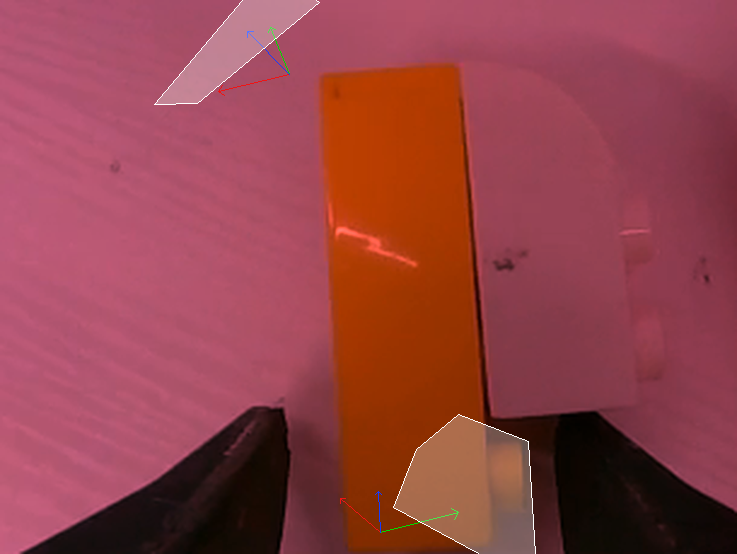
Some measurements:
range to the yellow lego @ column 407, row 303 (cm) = 12.4
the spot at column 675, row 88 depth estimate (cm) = 15.3
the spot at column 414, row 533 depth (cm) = 12.1
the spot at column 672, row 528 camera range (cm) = 9.1
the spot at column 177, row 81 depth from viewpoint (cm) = 16.3
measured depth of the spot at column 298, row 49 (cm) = 16.1
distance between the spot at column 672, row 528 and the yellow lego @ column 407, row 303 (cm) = 4.6
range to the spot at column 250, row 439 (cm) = 13.0
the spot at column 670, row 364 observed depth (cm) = 14.9
